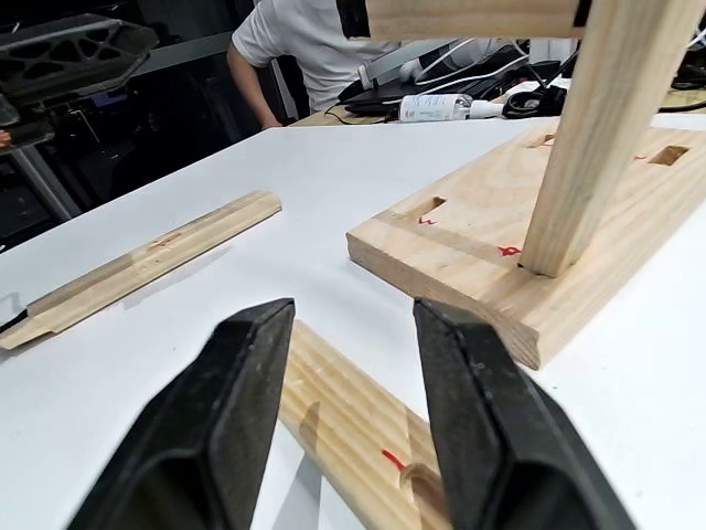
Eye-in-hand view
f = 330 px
The camera sees the surface at x=17, y=145 at a depth of 6.8in.
The camera sees the surface at x=473, y=283 at a depth of 6.3in.
Comparing the surface at x=263, y=251 and the surface at x=458, y=23, the smaller distance from the camera belongs to the surface at x=458, y=23.
Between the surface at x=567, y=210 and the surface at x=324, y=318, the one lying at greater depth is the surface at x=324, y=318.
In the real scene, the surface at x=263, y=251 and the surface at x=458, y=23 are separated by 8.3in, point to point.
